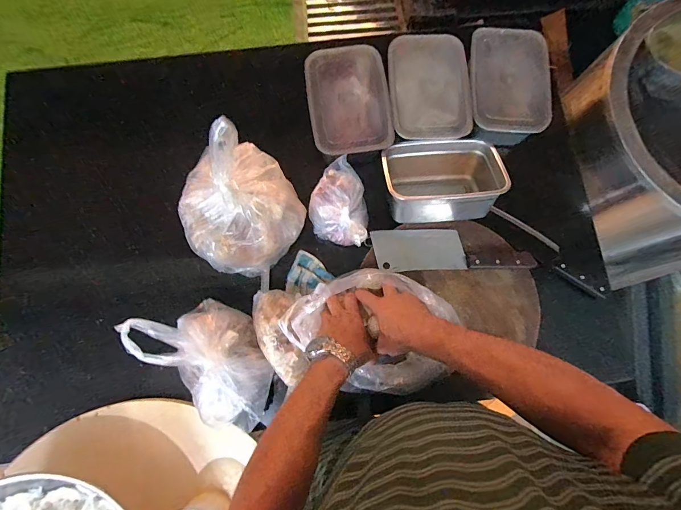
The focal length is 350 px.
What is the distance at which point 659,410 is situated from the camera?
3.993ft

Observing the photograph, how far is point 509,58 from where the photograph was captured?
2.200 ft

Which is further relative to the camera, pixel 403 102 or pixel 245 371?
pixel 403 102

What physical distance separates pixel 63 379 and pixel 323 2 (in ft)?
5.652

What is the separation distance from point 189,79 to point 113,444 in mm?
743

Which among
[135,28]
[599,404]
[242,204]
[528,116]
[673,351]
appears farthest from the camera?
[135,28]

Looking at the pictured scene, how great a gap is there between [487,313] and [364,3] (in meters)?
1.589

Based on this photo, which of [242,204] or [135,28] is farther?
[135,28]

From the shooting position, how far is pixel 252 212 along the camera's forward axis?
58.5 centimetres

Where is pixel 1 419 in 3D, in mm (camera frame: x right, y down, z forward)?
(-607, 294, 632)

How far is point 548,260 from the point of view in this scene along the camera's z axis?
704 millimetres

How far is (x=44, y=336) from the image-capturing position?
2.247 ft

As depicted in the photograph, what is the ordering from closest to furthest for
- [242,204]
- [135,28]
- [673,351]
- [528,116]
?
[242,204] → [528,116] → [673,351] → [135,28]

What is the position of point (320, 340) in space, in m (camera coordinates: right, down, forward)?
(-0.029, 0.125, 0.516)

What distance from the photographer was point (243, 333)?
1.976ft

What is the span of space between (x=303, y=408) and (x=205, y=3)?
5.834 feet

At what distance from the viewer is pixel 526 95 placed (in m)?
0.664

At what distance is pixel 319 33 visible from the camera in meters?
1.567

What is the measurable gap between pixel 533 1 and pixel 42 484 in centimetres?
225.1

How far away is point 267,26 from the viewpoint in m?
1.551

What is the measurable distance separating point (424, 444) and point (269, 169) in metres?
0.519

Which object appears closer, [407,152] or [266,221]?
[266,221]

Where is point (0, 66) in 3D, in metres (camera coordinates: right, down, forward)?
(-1.472, -0.817, 1.526)
